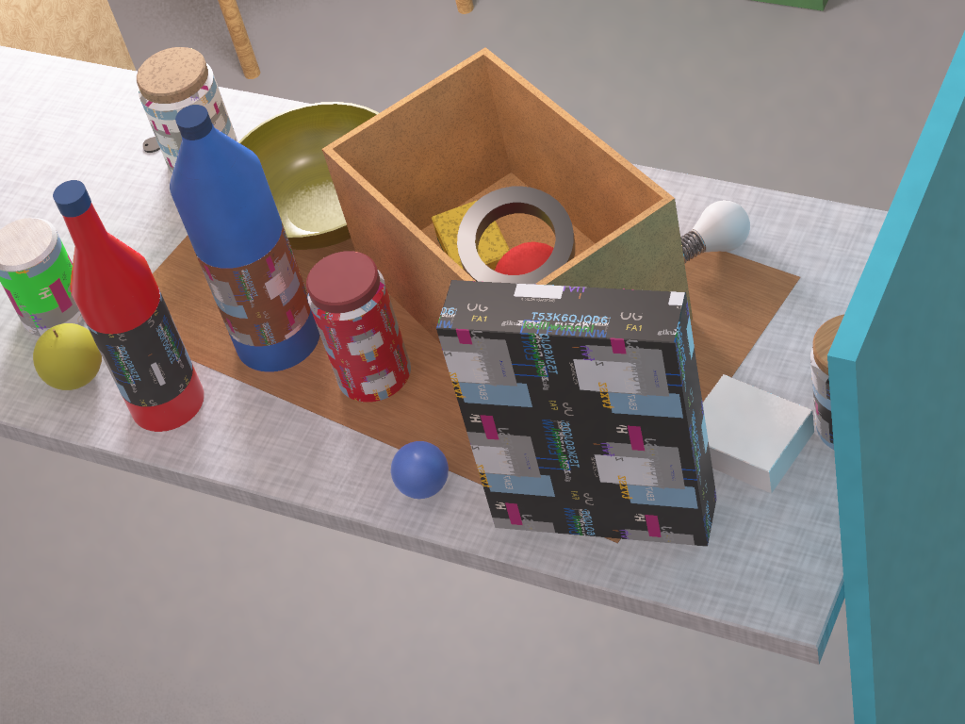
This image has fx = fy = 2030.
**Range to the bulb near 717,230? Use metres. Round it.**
Approximately 2.0 m.

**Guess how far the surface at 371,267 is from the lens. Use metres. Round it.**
About 1.9 m from the camera.

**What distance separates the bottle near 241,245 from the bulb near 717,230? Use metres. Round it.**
About 0.5 m apart.

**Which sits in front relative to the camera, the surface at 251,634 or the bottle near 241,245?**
The bottle near 241,245 is nearer.

